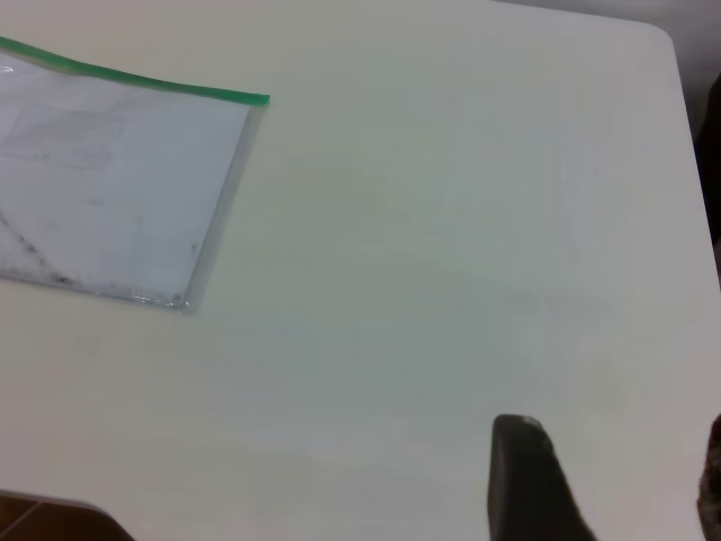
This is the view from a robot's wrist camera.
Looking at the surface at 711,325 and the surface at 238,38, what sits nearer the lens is the surface at 711,325.
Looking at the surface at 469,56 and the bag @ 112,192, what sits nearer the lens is the bag @ 112,192.
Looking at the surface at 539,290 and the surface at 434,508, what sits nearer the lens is the surface at 434,508.
